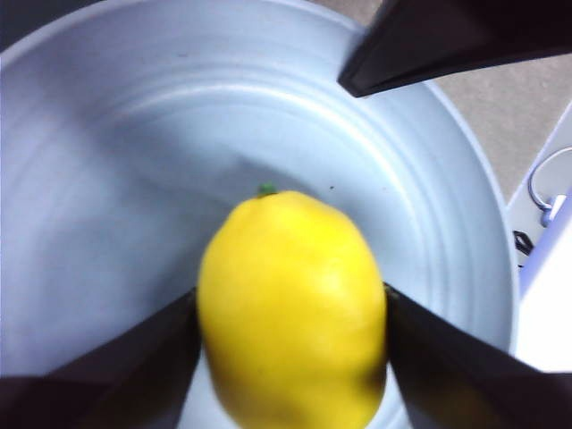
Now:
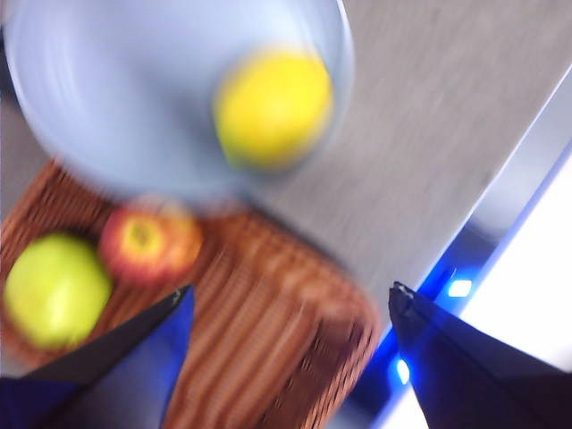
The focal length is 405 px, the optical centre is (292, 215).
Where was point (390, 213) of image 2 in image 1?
hidden
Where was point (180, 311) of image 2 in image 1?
on the gripper
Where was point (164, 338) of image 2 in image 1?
on the gripper
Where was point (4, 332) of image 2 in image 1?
out of view
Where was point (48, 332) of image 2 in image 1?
out of view
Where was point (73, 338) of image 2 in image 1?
out of view
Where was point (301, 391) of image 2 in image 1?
out of view
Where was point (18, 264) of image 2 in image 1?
out of view
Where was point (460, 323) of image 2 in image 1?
on the gripper
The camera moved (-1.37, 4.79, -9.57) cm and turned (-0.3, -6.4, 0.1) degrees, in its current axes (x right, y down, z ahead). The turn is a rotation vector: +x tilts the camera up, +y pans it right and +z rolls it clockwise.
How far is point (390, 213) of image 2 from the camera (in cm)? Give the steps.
Same point in image 1: hidden, so can't triangulate
Depth by eye ~ 36.7 cm
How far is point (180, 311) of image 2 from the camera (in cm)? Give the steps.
Same point in image 1: it moves with the camera, so can't triangulate
Depth by eye ~ 10.1 cm
